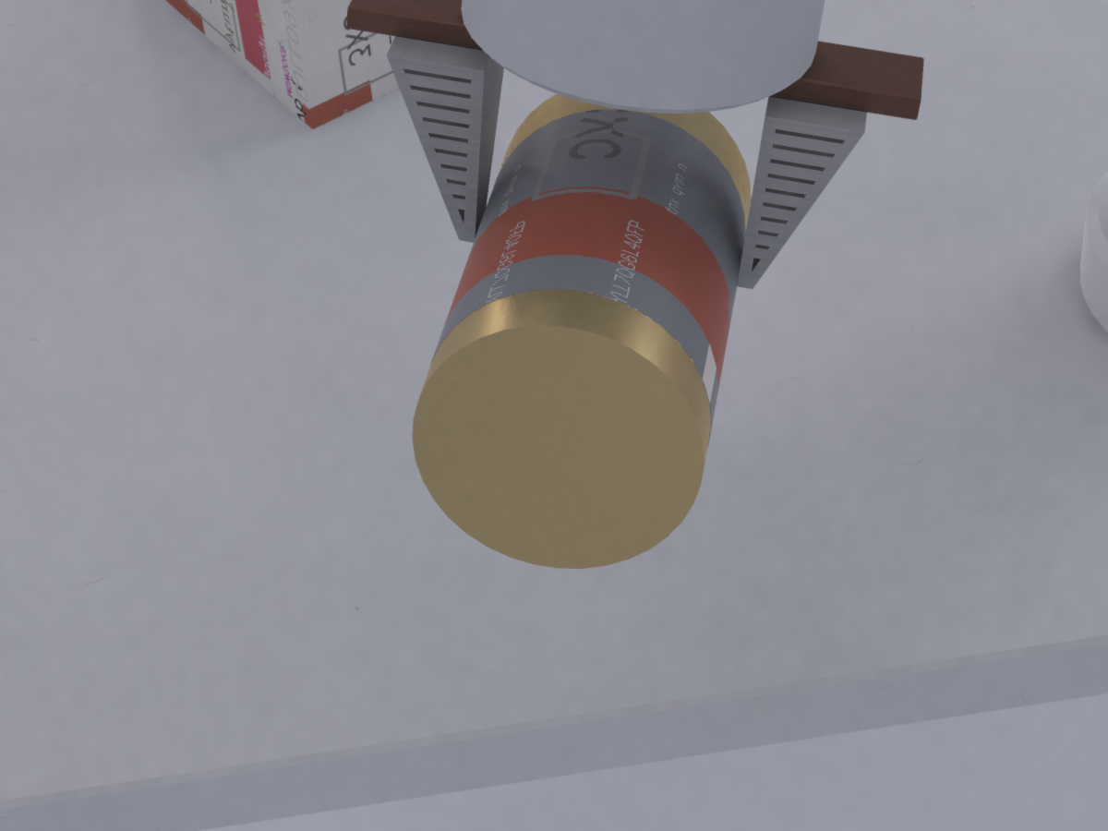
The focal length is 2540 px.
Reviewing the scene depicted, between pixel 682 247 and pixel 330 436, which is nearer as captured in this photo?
pixel 682 247

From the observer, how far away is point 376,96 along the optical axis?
1.052 m

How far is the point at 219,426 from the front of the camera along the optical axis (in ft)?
3.018

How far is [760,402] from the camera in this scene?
912 mm

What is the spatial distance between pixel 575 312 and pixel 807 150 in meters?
0.077

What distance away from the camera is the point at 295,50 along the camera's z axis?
101.5 cm

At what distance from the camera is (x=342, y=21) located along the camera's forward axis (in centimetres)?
101.7

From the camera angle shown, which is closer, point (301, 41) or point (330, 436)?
point (330, 436)

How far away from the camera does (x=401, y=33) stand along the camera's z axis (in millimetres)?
589

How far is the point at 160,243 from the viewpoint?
0.996 metres

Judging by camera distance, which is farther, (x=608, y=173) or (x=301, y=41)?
(x=301, y=41)

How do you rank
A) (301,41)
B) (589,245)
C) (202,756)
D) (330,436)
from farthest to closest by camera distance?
(301,41) > (330,436) > (202,756) > (589,245)

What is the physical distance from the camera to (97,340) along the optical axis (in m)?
0.957

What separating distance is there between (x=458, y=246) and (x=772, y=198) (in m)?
0.399

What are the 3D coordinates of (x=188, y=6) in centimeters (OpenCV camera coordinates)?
(-15.7, -17.6, 109.2)

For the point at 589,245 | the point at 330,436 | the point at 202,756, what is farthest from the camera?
the point at 330,436

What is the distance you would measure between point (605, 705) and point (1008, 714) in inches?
43.66

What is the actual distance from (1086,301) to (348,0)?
314 mm

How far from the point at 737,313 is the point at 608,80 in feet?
1.306

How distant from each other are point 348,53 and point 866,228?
8.79 inches

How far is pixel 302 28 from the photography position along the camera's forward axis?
1.006 m

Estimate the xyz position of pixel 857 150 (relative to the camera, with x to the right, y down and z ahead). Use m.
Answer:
(0.121, -0.105, 1.010)

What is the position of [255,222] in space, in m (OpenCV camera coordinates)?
(-0.118, -0.076, 1.001)
